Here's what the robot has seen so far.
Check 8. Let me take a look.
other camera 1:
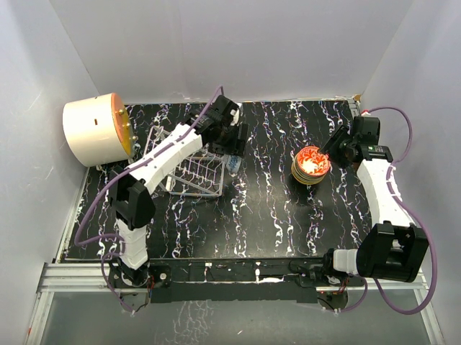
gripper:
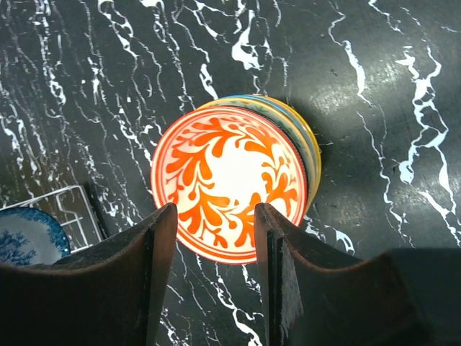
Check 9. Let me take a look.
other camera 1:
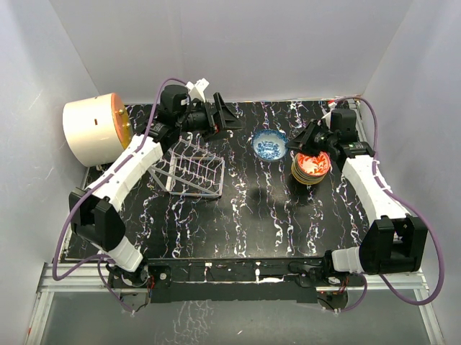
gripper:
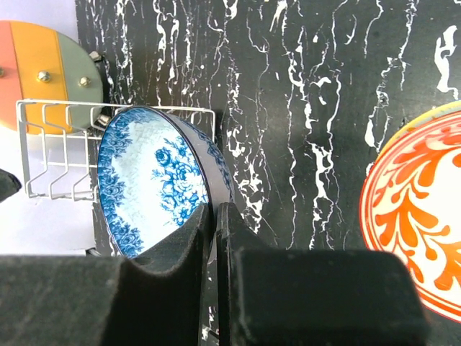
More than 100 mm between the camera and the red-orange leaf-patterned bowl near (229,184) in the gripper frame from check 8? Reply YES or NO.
YES

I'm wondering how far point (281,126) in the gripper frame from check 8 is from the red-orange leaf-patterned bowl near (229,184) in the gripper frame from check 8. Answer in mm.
73 mm

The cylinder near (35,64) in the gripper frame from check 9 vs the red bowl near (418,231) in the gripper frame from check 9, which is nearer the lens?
The red bowl

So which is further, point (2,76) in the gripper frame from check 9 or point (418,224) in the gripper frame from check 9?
Point (2,76) in the gripper frame from check 9

